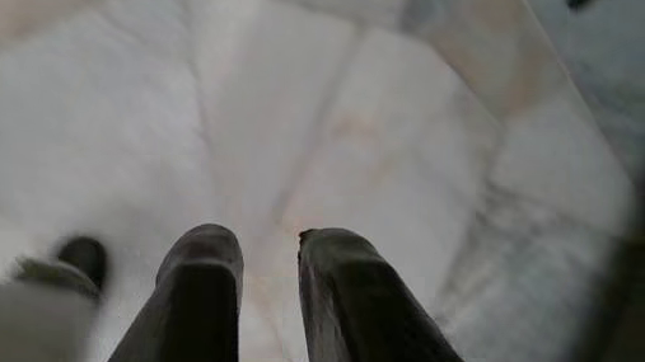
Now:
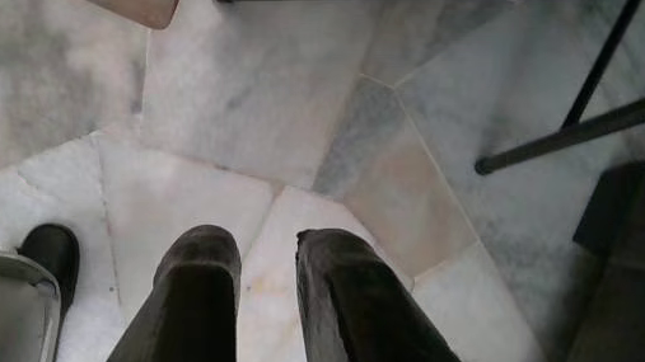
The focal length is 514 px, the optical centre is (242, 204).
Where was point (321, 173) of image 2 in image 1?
[406, 10]
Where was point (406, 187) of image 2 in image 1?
[494, 25]
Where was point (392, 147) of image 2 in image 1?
out of view
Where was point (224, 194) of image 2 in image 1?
[308, 33]
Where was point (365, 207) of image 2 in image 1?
[453, 46]
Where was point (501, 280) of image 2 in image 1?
[596, 124]
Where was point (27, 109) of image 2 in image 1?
out of view
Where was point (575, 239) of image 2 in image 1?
out of view
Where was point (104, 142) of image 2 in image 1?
out of view
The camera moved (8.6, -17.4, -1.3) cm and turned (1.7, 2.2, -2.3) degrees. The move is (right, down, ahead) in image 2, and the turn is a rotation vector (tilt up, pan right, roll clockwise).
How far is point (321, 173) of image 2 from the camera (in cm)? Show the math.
Match in image 1: (406, 10)
Lens distortion: small
Corrected for the turn = (406, 10) rotated by (-1.7, -2.2, 2.3) degrees = (390, 36)
Disparity in y = 36 - 173 = -137 px
Pixels from centre = 36 - 204 = -168 px
Depth = (focal length * move down - pixels from centre * move ahead) / disparity = (514 * (-17.4) - (-168) * (-1.3)) / (-137) = (-8943.6 - 218.4) / (-137) = -9162 / (-137) = 66.9 cm
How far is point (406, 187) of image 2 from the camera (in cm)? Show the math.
Match in image 1: (494, 25)
Lens distortion: small
Corrected for the turn = (494, 25) rotated by (-1.7, -2.2, 2.3) degrees = (474, 54)
Disparity in y = 54 - 187 = -133 px
Pixels from centre = 54 - 204 = -150 px
Depth = (focal length * move down - pixels from centre * move ahead) / disparity = (514 * (-17.4) - (-150) * (-1.3)) / (-133) = (-8943.6 - 195) / (-133) = -9138.6 / (-133) = 68.7 cm
